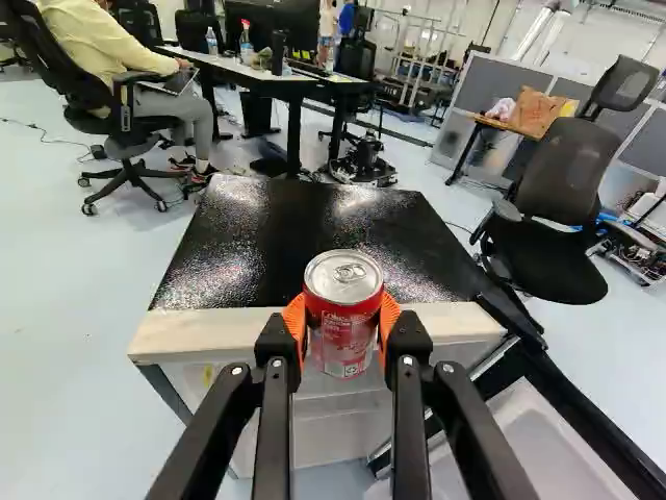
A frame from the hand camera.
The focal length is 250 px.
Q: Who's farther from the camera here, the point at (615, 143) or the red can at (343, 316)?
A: the point at (615, 143)
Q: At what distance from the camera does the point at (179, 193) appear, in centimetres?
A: about 183.4 cm
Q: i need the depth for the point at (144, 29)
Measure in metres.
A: about 2.081 m
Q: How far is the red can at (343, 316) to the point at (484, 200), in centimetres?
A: about 313.7 cm
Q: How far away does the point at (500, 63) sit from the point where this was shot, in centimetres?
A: about 246.3 cm
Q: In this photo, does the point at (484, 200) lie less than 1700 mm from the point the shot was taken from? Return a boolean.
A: false
